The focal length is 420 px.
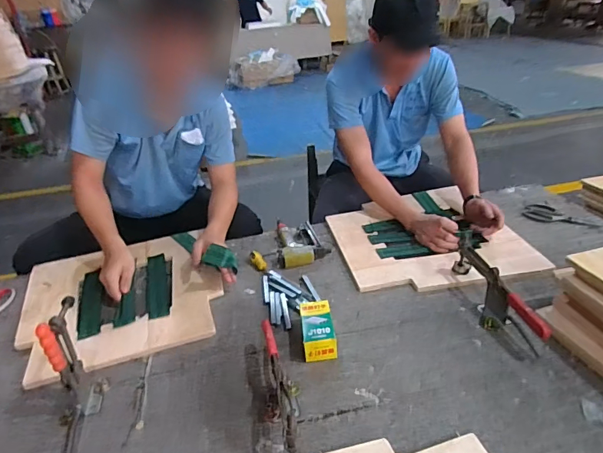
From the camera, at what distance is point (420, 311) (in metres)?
0.91

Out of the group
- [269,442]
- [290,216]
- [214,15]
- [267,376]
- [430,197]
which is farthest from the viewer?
[290,216]

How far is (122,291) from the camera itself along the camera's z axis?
3.324ft

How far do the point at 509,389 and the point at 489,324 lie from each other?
166mm

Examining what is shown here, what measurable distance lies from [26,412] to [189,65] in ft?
2.99

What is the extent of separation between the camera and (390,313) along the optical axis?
91.3cm

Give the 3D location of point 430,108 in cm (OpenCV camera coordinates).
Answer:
(42.7, -38.8, 139.7)

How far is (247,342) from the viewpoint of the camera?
0.88 metres

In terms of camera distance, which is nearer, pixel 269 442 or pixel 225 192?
pixel 269 442

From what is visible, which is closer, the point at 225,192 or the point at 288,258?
the point at 288,258

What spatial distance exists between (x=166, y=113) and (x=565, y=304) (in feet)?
3.58

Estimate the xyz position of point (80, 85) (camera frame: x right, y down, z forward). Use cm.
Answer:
(-54.0, -34.3, 106.6)

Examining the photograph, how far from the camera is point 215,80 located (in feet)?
4.09

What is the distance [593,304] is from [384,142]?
872 millimetres

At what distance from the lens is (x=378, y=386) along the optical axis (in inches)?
29.28

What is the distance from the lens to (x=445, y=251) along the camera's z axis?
3.548 feet

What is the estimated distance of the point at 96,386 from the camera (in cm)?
80.1

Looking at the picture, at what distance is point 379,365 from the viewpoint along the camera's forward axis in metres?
0.79

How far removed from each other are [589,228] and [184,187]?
1175 millimetres

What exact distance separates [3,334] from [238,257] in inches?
22.30

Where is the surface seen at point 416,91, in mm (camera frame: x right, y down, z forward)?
(369, -429, 1352)

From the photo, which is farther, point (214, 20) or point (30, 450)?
point (214, 20)

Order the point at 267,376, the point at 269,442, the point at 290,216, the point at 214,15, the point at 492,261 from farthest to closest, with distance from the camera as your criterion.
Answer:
the point at 290,216, the point at 214,15, the point at 492,261, the point at 267,376, the point at 269,442
